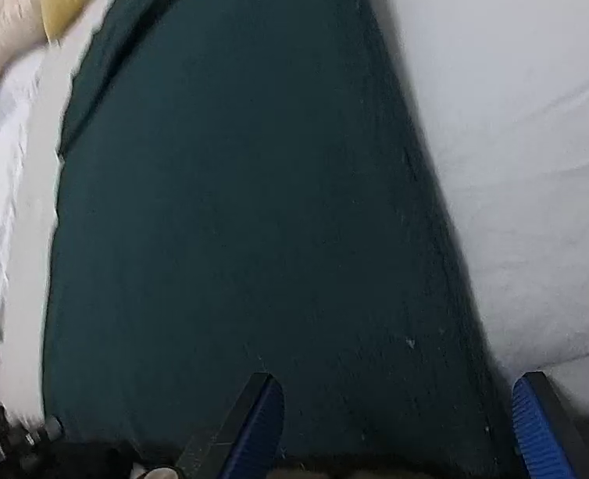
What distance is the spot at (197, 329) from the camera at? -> 23.8 cm from the camera.
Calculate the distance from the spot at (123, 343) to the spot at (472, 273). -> About 26.3 cm apart.
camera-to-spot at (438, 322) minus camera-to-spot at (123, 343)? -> Something like -18.7 cm.
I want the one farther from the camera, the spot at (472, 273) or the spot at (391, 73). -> Probably the spot at (391, 73).
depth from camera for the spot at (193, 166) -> Roughly 26.0 cm.
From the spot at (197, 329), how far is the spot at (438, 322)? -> Straight line: 14.2 cm.
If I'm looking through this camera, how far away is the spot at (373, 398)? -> It's 15.2 cm away.
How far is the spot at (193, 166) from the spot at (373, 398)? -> Estimated: 16.4 cm.
